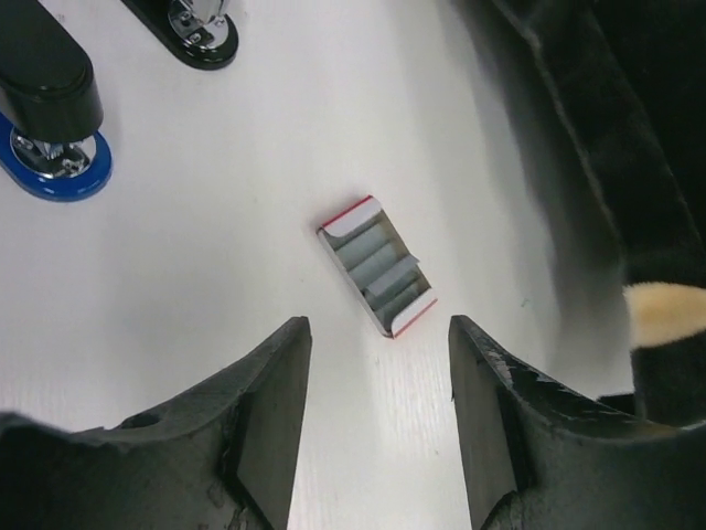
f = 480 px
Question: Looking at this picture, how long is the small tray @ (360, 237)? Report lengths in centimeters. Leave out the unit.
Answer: 7.0

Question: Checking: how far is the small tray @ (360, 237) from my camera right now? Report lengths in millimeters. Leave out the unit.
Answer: 261

